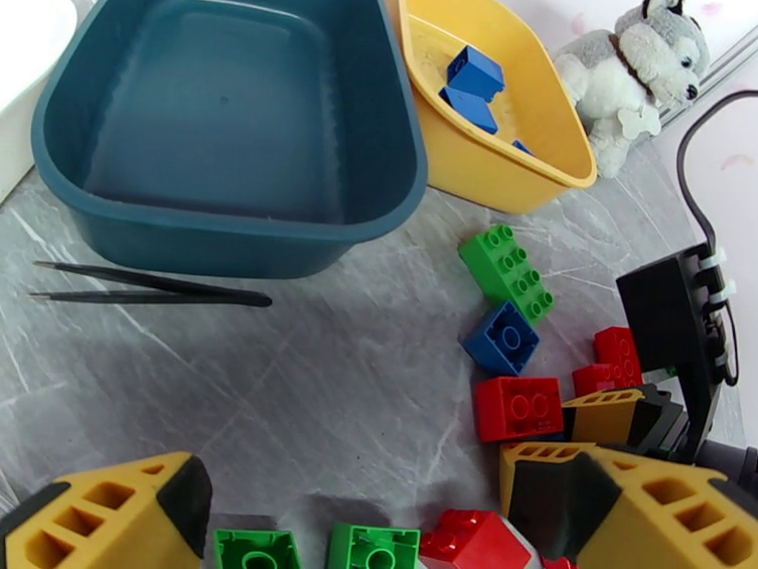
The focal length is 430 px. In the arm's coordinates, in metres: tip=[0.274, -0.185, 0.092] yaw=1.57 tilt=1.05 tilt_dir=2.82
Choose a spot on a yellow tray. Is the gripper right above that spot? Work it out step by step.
Yellow tray: pixel (483, 174)
Spot straight below the gripper: (295, 476)
Offset right in the image ≈ 0.087 m
Offset up in the image ≈ 0.166 m
Image right, in the arm's axes = (cos(yaw), sin(yaw)) = (cos(1.57), sin(1.57)) = (0.001, 1.000)
Image up, in the arm's axes = (-sin(yaw), cos(yaw)) = (-1.000, 0.001)
Move = offset right × image right + offset up × image up = 0.087 × (0.001, 1.000) + 0.166 × (-1.000, 0.001) = (-0.166, 0.087) m
New position = tip + move = (0.274, -0.185) + (-0.166, 0.087) = (0.108, -0.098) m
Length of the move = √((-0.166)² + 0.087²) = 0.187 m
Lined up (within 0.02 m)? 0.187 ≥ 0.02, so no
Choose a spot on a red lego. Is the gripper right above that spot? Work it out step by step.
Red lego: pixel (474, 540)
Spot straight below the gripper: (295, 476)
Offset right in the image ≈ 0.069 m
Offset up in the image ≈ -0.030 m
Image right, in the arm's axes = (cos(yaw), sin(yaw)) = (cos(1.57), sin(1.57)) = (0.001, 1.000)
Image up, in the arm's axes = (-sin(yaw), cos(yaw)) = (-1.000, 0.001)
Move = offset right × image right + offset up × image up = 0.069 × (0.001, 1.000) + (-0.030) × (-1.000, 0.001) = (0.030, 0.069) m
New position = tip + move = (0.274, -0.185) + (0.030, 0.069) = (0.304, -0.116) m
Length of the move = √(0.030² + 0.069²) = 0.075 m
Lined up (within 0.02 m)? 0.075 ≥ 0.02, so no
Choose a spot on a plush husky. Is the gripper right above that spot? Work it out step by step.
Plush husky: pixel (633, 57)
Spot straight below the gripper: (295, 476)
Offset right in the image ≈ 0.242 m
Offset up in the image ≈ 0.331 m
Image right, in the arm's axes = (cos(yaw), sin(yaw)) = (cos(1.57), sin(1.57)) = (0.001, 1.000)
Image up, in the arm's axes = (-sin(yaw), cos(yaw)) = (-1.000, 0.001)
Move = offset right × image right + offset up × image up = 0.242 × (0.001, 1.000) + 0.331 × (-1.000, 0.001) = (-0.331, 0.242) m
New position = tip + move = (0.274, -0.185) + (-0.331, 0.242) = (-0.057, 0.057) m
Length of the move = √((-0.331)² + 0.242²) = 0.410 m
Lined up (within 0.02 m)? 0.410 ≥ 0.02, so no
